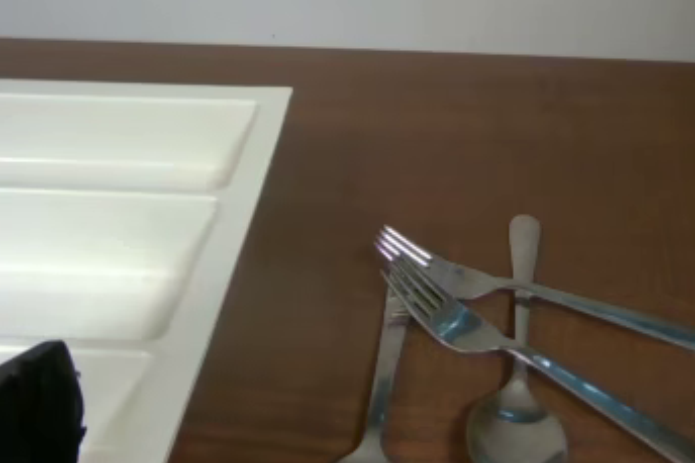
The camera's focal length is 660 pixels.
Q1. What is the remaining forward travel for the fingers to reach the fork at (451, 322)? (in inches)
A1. 7.4

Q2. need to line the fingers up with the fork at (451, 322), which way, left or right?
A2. right

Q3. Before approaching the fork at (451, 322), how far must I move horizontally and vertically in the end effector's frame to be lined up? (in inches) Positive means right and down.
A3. [1.1, 5.9]

